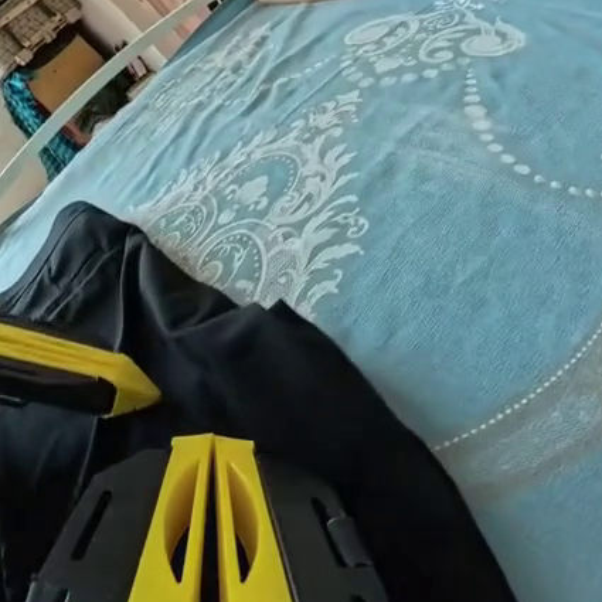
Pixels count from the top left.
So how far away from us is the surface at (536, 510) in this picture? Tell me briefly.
The depth is 14.6 centimeters.
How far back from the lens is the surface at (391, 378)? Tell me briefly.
Somewhere near 21.5 centimeters.
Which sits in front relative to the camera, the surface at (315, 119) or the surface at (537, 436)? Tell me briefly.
The surface at (537, 436) is nearer the lens.
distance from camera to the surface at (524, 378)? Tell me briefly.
Maybe 18.6 centimeters.
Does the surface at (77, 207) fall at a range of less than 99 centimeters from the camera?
yes
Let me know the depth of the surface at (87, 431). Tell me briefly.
25.6 centimeters.
